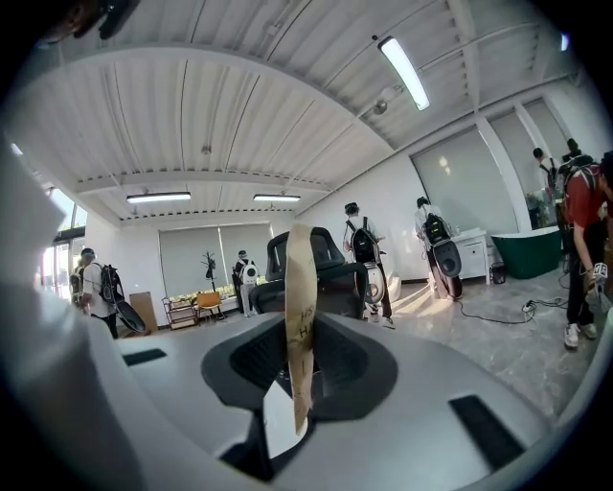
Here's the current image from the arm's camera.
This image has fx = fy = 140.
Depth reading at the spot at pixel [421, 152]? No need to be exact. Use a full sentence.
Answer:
The distance between the lens and the spot at pixel [421, 152] is 2.2 metres.
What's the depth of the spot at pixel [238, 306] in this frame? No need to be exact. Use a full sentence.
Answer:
The spot at pixel [238, 306] sits 3.5 metres from the camera.
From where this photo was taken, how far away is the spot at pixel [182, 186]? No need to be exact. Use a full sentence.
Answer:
The depth of the spot at pixel [182, 186] is 2.2 metres.
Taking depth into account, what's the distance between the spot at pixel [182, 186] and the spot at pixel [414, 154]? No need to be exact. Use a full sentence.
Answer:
Measured point to point, the spot at pixel [182, 186] and the spot at pixel [414, 154] are 4.8 metres apart.
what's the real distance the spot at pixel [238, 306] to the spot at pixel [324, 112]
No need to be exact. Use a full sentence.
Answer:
The direct distance between the spot at pixel [238, 306] and the spot at pixel [324, 112] works out to 4.5 metres.
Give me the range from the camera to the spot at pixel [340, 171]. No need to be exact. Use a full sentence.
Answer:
Along the camera's viewing axis, the spot at pixel [340, 171] is 3.3 metres out.
